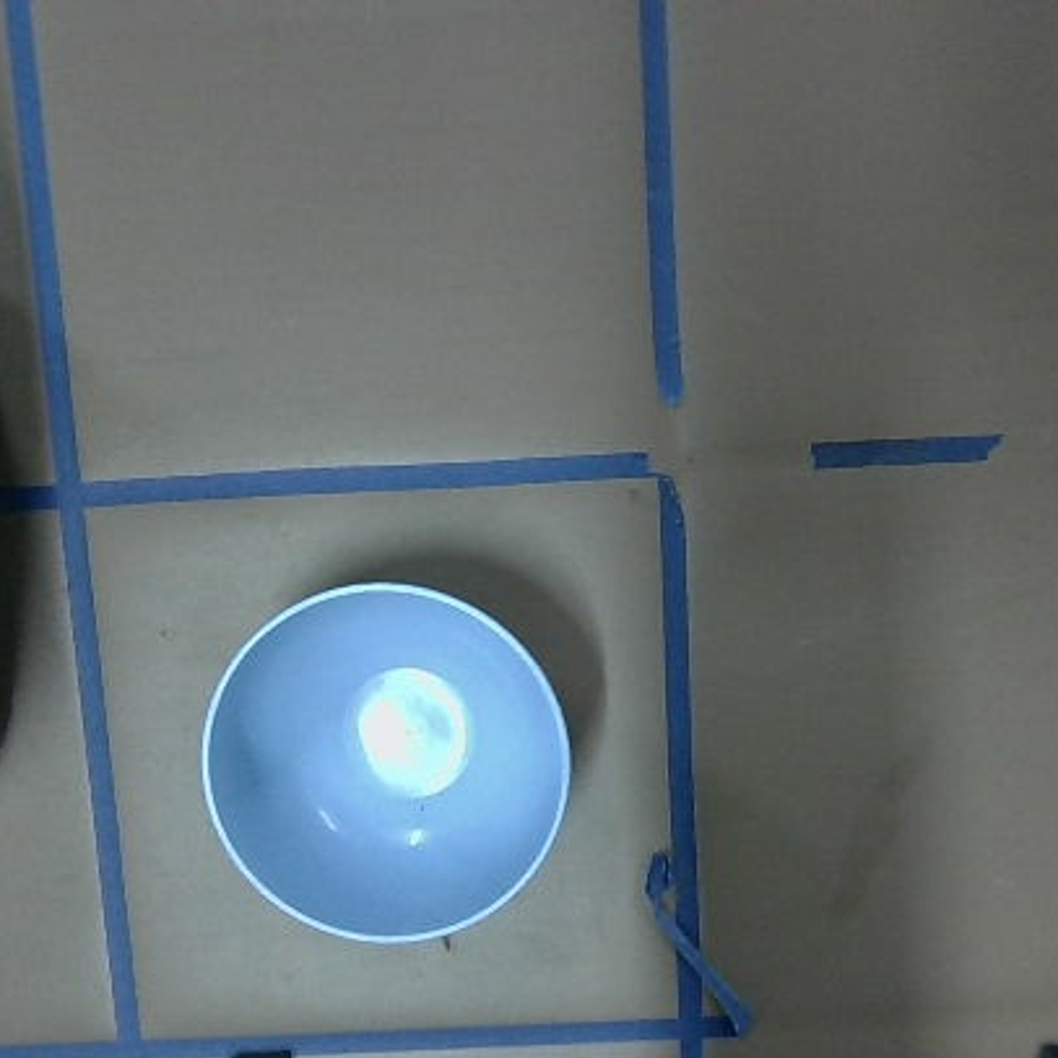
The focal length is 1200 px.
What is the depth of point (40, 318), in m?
0.469
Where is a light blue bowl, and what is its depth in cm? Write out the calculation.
Position in the image: (383, 739)
Endpoints: (257, 634), (516, 893)
Size in pixels = √((516 - 257)² + (893 - 634)²) = 366 px
Physical size ≈ 13.6 cm
Distance = focal length · physical size / size in pixels = 1200 · 13.6 / 366 = 44.6 cm
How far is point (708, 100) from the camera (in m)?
0.453
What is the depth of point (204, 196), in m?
0.461
